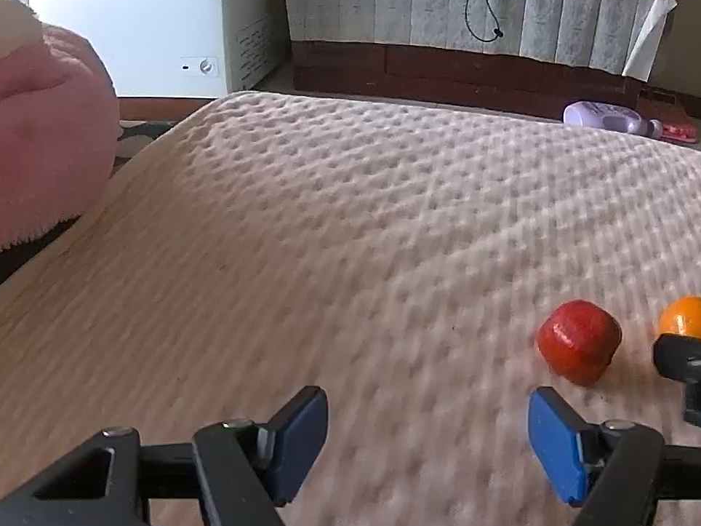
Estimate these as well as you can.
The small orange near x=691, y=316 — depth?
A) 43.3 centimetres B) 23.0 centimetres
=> B) 23.0 centimetres
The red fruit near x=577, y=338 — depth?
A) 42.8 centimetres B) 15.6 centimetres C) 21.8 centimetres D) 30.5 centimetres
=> C) 21.8 centimetres
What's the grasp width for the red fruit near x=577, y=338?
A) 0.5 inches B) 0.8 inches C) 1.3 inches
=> C) 1.3 inches
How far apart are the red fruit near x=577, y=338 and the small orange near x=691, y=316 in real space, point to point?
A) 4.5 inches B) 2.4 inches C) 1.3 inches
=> B) 2.4 inches
